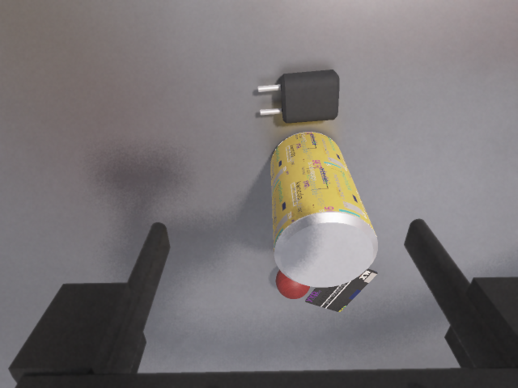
The lateral offset of the ball from the gripper fingertips is 1.0 inches to the right.
The lateral offset of the charger from the gripper fingertips is 1.1 inches to the right.
The lateral offset of the card from the gripper fingertips is 3.8 inches to the right.
The lateral offset of the can from the gripper fingertips is 1.0 inches to the right.
